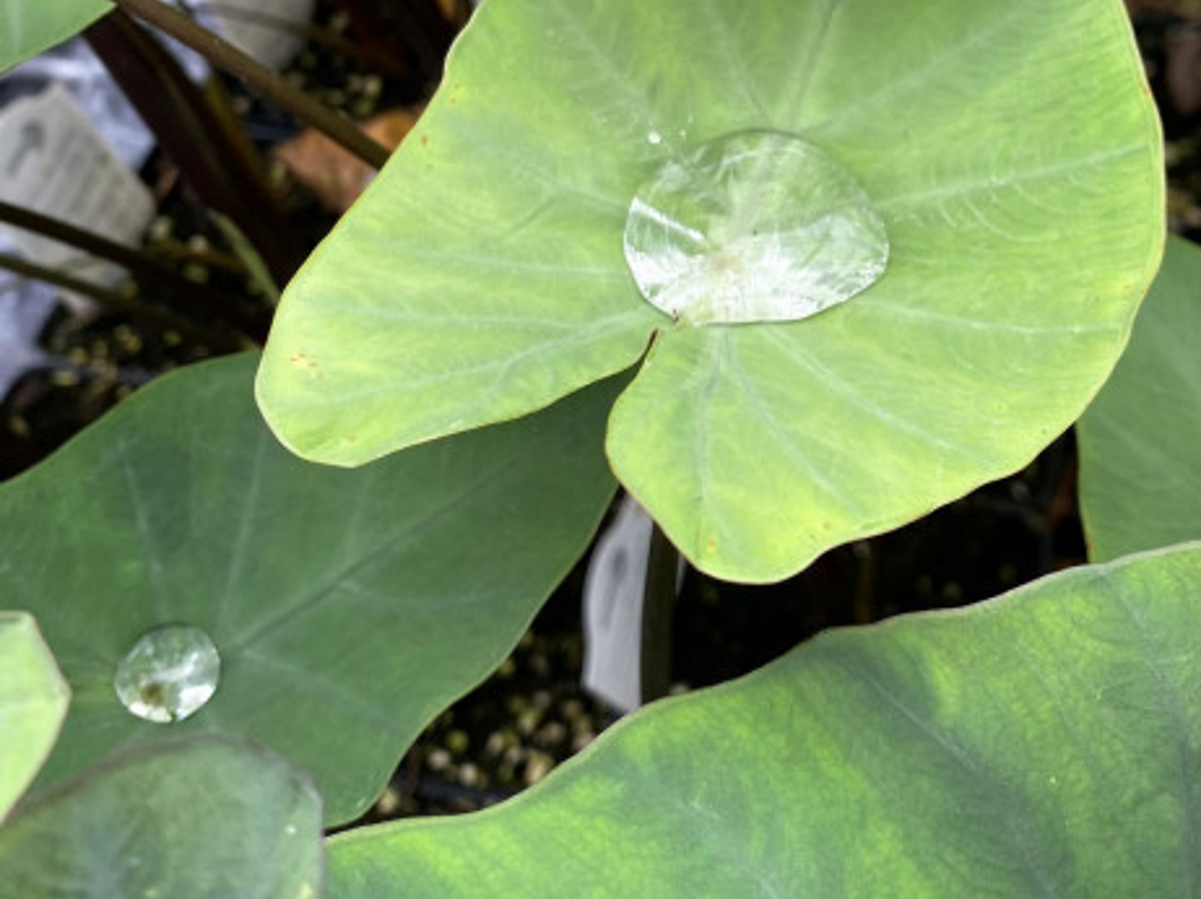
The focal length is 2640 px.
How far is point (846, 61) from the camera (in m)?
0.572
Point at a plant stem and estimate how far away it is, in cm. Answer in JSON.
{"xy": [214, 50], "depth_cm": 58.1}
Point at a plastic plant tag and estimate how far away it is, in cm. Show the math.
Position in the image: (617, 606)
Edges: (609, 702), (625, 494)
Span in pixels = √((625 − 609)² + (702 − 494)²) = 209 px
Actual span ≈ 5.2 cm
Distance from the camera = focal length × actual span ÷ span in pixels = 2640 × 5.2 ÷ 209 = 65.7 cm
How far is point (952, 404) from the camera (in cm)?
51.5
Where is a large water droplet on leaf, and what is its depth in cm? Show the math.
Position in the image: (752, 232)
Edges: (625, 237), (882, 227)
Span in pixels = √((882 − 625)² + (237 − 227)²) = 257 px
Actual span ≈ 5.5 cm
Distance from the camera = focal length × actual span ÷ span in pixels = 2640 × 5.5 ÷ 257 = 56.5 cm
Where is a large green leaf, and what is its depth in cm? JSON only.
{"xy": [939, 783], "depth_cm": 49.0}
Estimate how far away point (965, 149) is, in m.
0.554
